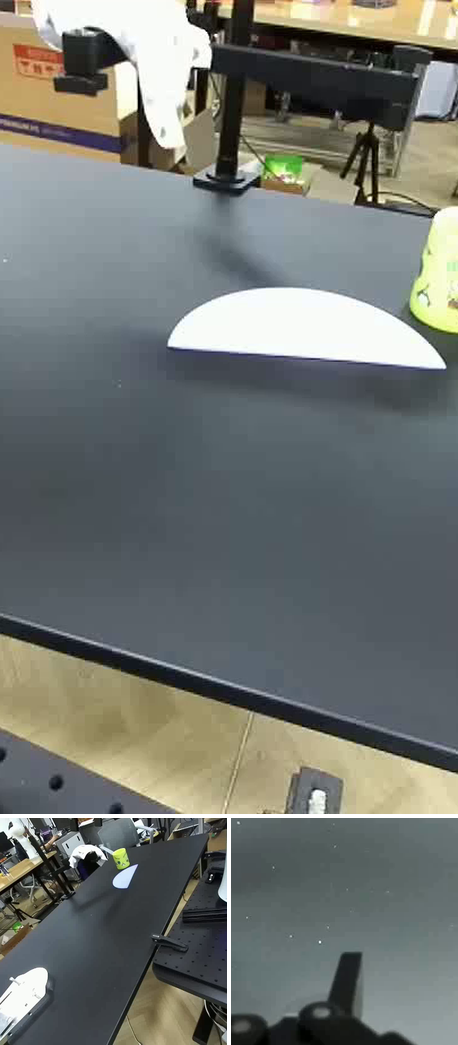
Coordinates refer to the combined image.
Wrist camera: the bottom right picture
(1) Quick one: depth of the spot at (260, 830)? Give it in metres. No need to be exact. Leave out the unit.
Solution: 0.48
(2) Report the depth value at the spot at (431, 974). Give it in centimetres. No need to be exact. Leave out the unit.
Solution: 63
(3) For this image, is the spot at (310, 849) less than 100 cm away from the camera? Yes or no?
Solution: yes
